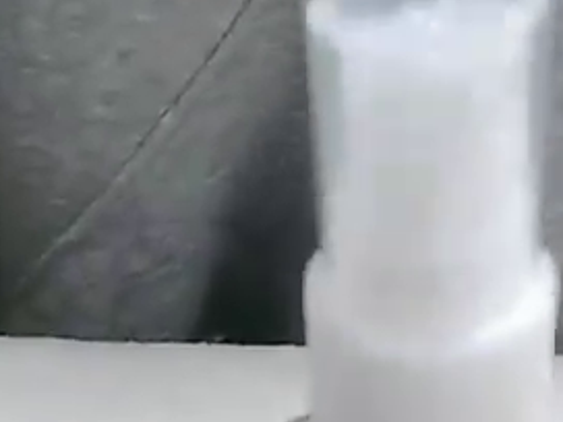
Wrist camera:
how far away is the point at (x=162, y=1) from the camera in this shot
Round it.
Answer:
26 cm
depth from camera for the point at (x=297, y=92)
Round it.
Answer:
28 cm
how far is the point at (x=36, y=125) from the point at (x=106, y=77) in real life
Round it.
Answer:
3 cm
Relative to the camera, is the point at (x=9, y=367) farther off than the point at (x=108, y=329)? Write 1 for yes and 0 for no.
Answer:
0
